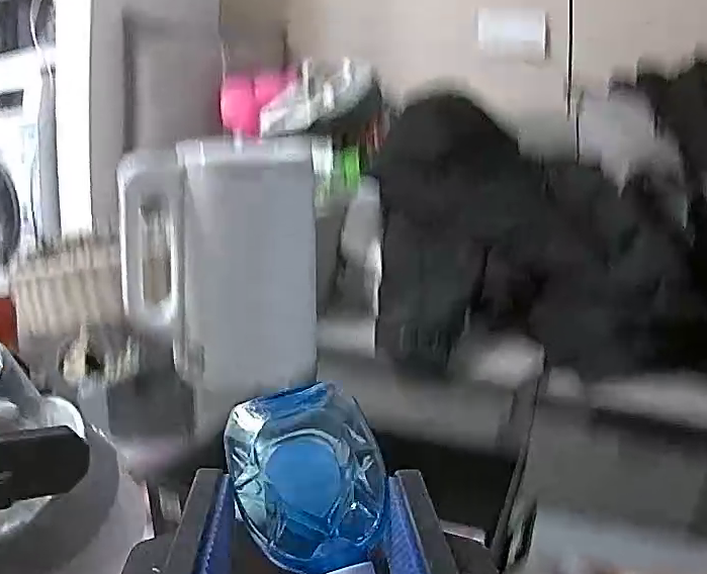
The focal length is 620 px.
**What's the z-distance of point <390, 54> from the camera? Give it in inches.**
60.7 inches.

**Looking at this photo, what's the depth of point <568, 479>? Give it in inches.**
17.6 inches.

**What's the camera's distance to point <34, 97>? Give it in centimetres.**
137.0 centimetres.

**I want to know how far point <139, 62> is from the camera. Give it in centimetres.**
139.7 centimetres.

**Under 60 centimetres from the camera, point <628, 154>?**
No.

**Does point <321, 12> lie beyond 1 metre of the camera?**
Yes.

